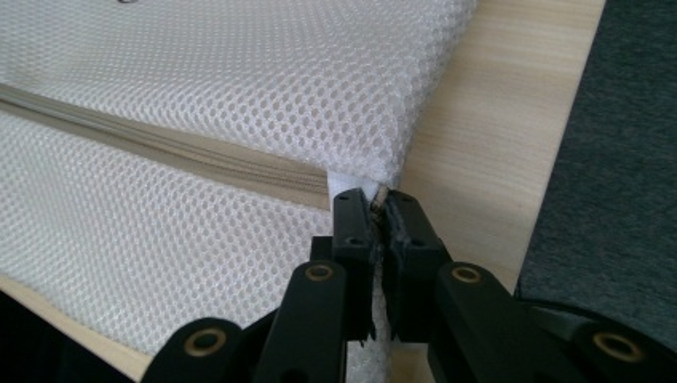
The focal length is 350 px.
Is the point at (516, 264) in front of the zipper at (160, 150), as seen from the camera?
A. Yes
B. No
A.
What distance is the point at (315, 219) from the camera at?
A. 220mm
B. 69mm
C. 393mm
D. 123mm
D.
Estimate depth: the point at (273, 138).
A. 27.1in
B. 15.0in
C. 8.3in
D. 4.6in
D.
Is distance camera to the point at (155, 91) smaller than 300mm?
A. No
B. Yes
B.
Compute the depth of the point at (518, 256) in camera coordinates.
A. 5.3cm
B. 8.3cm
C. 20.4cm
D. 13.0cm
D.
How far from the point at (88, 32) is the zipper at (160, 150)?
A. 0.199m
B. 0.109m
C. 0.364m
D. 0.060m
B.
